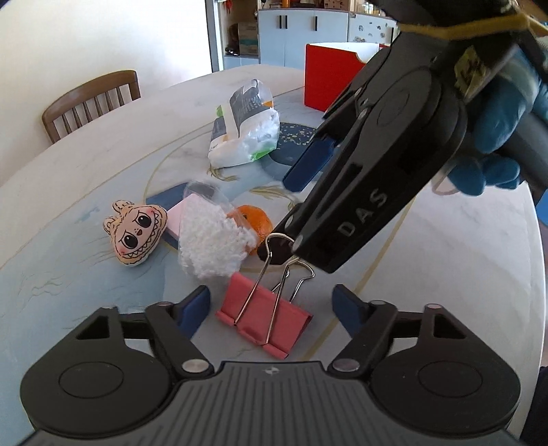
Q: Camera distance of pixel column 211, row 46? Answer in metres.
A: 2.530 m.
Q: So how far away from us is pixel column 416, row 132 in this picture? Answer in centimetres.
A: 6.2 cm.
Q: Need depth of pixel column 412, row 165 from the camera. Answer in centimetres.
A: 6.7 cm.
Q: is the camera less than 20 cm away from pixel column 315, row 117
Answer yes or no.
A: No.
